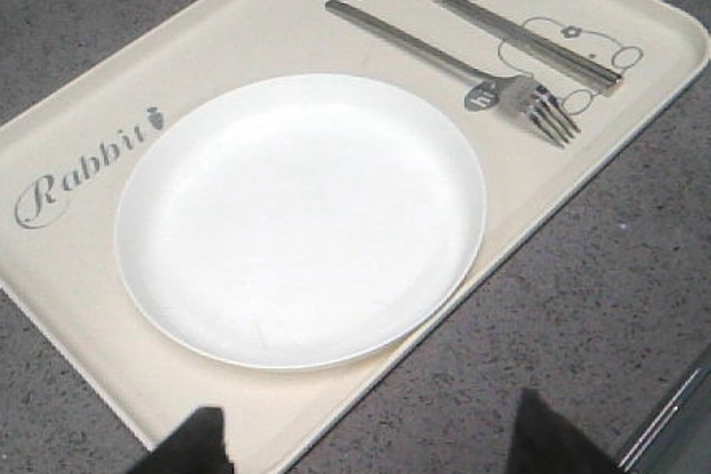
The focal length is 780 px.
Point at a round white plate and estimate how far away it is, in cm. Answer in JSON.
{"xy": [301, 221], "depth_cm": 40.2}
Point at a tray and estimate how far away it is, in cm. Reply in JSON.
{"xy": [28, 199], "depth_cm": 42.7}
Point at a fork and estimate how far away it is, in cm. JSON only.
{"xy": [526, 98], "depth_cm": 44.1}
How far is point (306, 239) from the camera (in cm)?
39.6
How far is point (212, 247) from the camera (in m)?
0.397
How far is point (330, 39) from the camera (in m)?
0.482
